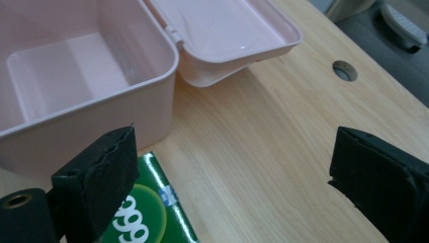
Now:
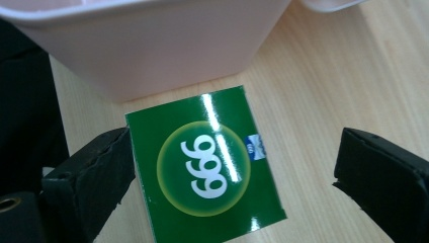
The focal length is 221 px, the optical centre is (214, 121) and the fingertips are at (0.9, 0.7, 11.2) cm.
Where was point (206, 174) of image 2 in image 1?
[131, 227]
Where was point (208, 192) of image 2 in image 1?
[134, 241]
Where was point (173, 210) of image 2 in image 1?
out of view
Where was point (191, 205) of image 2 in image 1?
out of view
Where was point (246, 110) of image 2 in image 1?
[157, 169]
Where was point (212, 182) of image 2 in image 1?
[136, 232]
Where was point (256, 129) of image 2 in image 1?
[168, 181]
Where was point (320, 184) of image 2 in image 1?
[251, 214]
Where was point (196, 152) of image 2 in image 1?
[120, 211]
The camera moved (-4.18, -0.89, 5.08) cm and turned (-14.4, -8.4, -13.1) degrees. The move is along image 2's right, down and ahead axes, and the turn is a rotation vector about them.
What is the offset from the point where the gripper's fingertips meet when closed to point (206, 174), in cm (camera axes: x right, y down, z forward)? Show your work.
Match in image 1: (131, 227)
Lens distortion: small
Corrected for the turn = (131, 227) rotated by (14.4, 8.4, 13.1) degrees = (157, 147)
Shift in x = 157 - 206 = -49 px
Pixels from centre = 157 - 214 = -57 px
Depth = (focal length * move right - pixels from centre * move ahead) / shift = (221 * (-4.18) - (-57) * 5.08) / (-49) = (-923.78 - (-289.56)) / (-49) = -634.22 / (-49) = 12.9 cm
Right of the camera = (x - centre x) * depth / focal length = (206 - 214) * 12.9 / 221 = -0.5 cm
Down from the camera = (y - centre y) * depth / focal length = (174 - 121) * 12.9 / 221 = 3.1 cm
From the fingertips = (right, down, depth) - fingertips = (-0.5, 3.1, 12.9) - (0.9, 0.7, 11.2) = (-1.4, 2.4, 1.7) cm
Would closing now pinch that exact spot? no
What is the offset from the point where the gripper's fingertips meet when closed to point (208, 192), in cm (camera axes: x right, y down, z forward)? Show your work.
Match in image 1: (134, 241)
Lens distortion: small
Corrected for the turn = (134, 241) rotated by (14.4, 8.4, 13.1) degrees = (158, 159)
Shift in x = 158 - 208 = -50 px
Pixels from centre = 158 - 214 = -56 px
Depth = (focal length * move right - pixels from centre * move ahead) / shift = (221 * (-4.18) - (-56) * 5.08) / (-50) = (-923.78 - (-284.48)) / (-50) = -639.3 / (-50) = 12.8 cm
Right of the camera = (x - centre x) * depth / focal length = (208 - 214) * 12.8 / 221 = -0.3 cm
Down from the camera = (y - centre y) * depth / focal length = (192 - 121) * 12.8 / 221 = 4.1 cm
From the fingertips = (right, down, depth) - fingertips = (-0.3, 4.1, 12.8) - (0.9, 0.7, 11.2) = (-1.2, 3.4, 1.6) cm
Would closing now pinch that exact spot? no
